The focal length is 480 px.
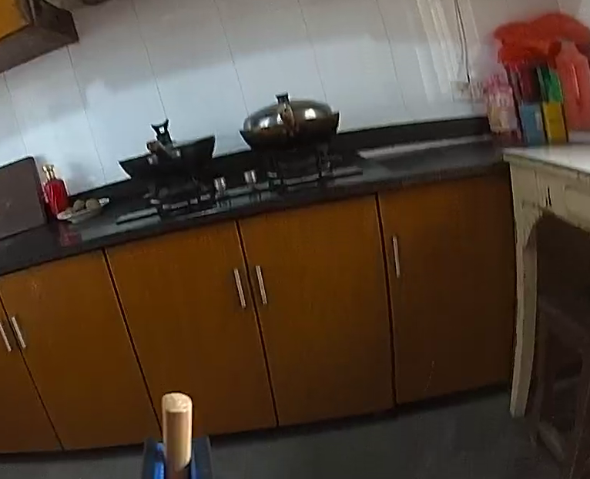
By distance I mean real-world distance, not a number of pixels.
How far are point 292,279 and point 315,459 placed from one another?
53.4 cm

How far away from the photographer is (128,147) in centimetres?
170.4

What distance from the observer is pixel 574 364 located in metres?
1.077

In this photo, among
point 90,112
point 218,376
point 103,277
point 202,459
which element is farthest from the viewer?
point 90,112

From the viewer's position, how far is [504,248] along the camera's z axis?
4.252 ft

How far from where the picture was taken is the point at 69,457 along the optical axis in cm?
138.6

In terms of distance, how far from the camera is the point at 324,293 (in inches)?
50.94

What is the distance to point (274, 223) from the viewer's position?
1236mm

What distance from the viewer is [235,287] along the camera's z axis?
4.168 ft

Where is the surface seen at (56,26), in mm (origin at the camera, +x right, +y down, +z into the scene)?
(-768, -798, 1406)

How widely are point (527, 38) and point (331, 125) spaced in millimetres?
924

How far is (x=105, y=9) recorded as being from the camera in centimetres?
157.6

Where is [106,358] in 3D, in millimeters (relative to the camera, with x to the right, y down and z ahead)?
(-556, 348, 1293)

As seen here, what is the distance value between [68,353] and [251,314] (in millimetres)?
573

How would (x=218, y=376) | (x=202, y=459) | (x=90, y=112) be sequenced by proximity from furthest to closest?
1. (x=90, y=112)
2. (x=218, y=376)
3. (x=202, y=459)

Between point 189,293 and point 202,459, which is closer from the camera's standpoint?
point 202,459

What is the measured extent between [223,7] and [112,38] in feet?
1.414

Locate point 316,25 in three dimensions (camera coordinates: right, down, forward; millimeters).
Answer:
(122, -805, 1656)

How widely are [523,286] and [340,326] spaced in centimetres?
55.1

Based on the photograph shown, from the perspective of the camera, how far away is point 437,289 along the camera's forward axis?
51.82 inches

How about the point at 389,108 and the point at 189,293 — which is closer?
the point at 189,293

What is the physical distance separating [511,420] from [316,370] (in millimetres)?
656
